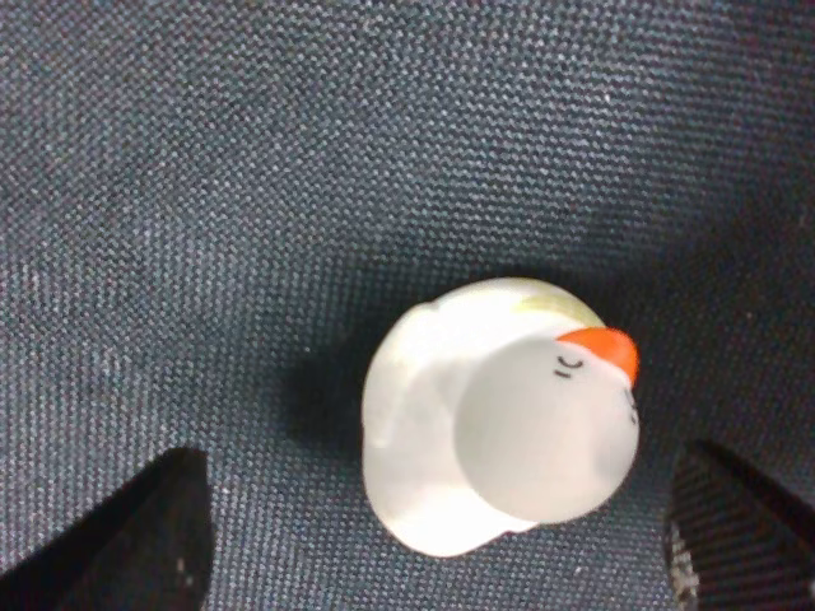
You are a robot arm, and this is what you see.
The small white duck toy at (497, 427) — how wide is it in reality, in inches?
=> 1.8 in
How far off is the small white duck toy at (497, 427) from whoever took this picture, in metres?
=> 0.112 m
